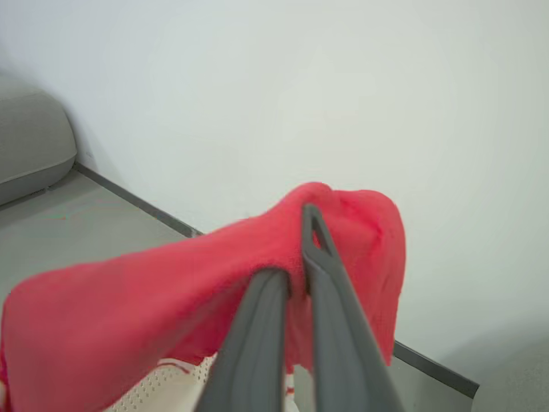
**Question:** How far back from the lens is the spot at pixel <428, 344>?
(A) 52.9 centimeters
(B) 27.8 centimeters
**Answer:** A

**Question:** In three-dimensional space, how far apart are the spot at pixel <428, 344> and the spot at pixel <26, 226>?
(A) 563.6 centimeters
(B) 332.4 centimeters
(C) 115.6 centimeters
(D) 196.0 centimeters
**Answer:** C

**Question:** Determine whether the spot at pixel <302, 100> or the spot at pixel <186, 50> is closer to the camera.
(A) the spot at pixel <186, 50>
(B) the spot at pixel <302, 100>
**Answer:** B

